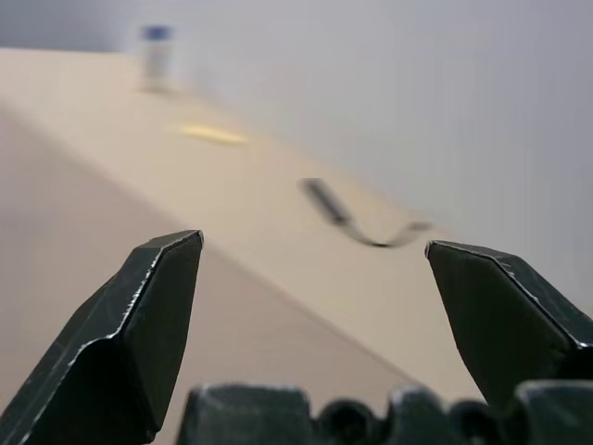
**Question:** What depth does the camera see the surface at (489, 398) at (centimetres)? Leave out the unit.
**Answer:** 7.5

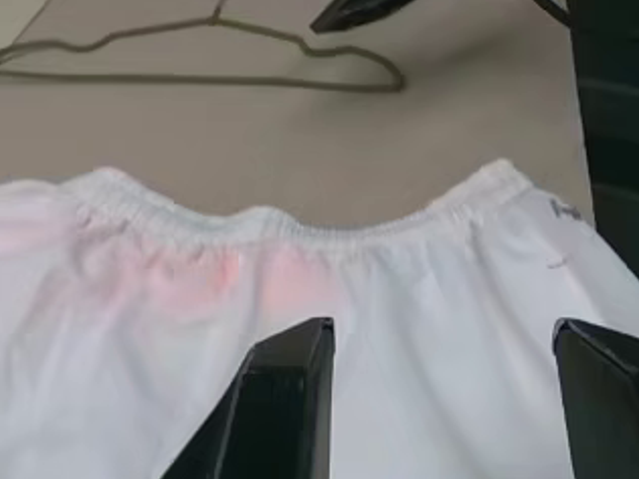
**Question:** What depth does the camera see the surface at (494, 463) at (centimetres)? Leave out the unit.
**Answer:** 28.5

